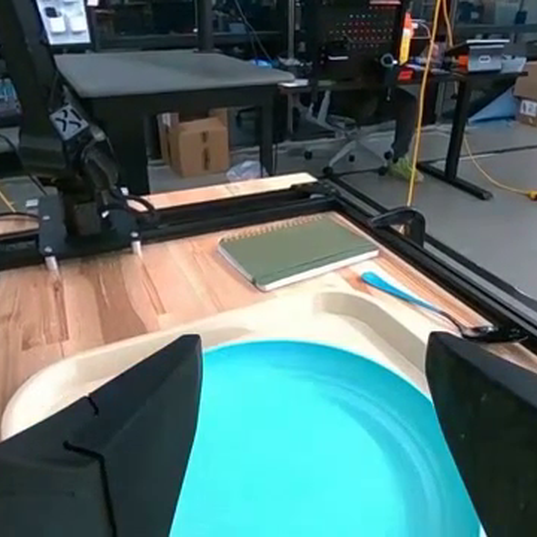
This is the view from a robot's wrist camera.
Where should a text box go to avoid covering the blue-handled spoon located at (498,334), right or left?

left

If a right-to-left scan line sweeps across the photo, does it pass the gripper after or before the blue-handled spoon located at (498,334)?

after

